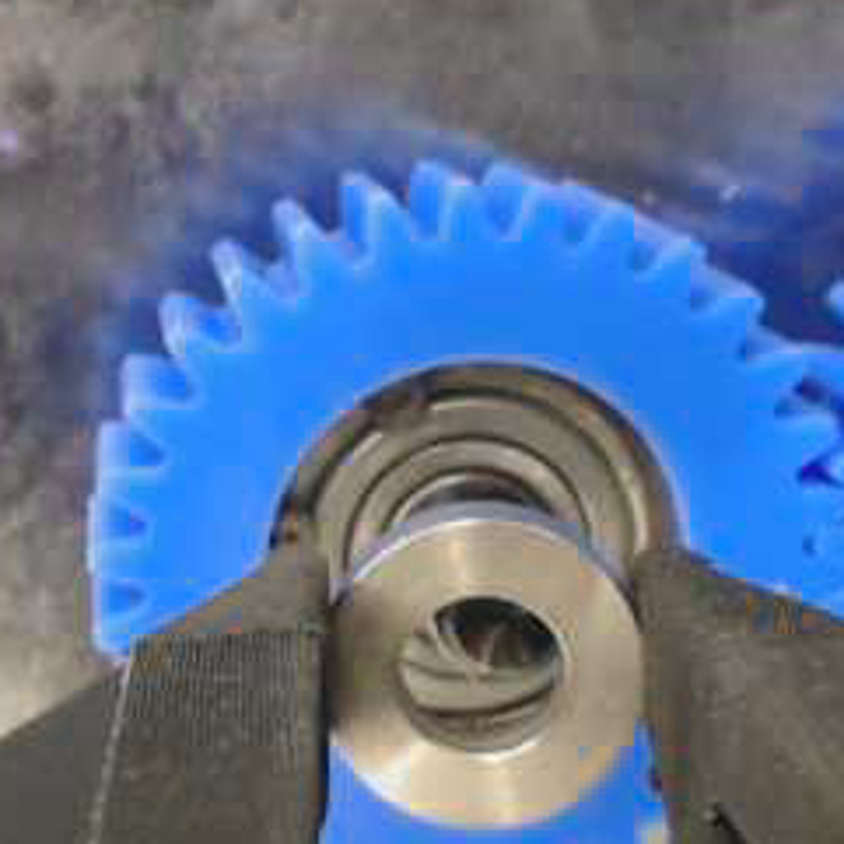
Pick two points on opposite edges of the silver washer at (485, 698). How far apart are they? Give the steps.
Physical size ≈ 2.4 cm
Edges: (485, 506), (485, 828)
Size in the image = 828 − 506 = 322 px
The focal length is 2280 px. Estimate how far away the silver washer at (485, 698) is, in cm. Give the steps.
Depth = focal length × physical size / size in the image = 2280 × 2.4 / 322 = 17.0 cm
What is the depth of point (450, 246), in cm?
18.4
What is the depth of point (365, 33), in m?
0.22
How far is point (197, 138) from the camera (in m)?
0.22
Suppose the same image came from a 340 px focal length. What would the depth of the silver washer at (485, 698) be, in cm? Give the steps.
Depth = focal length × physical size / size in the image = 340 × 2.4 / 322 = 2.5 cm
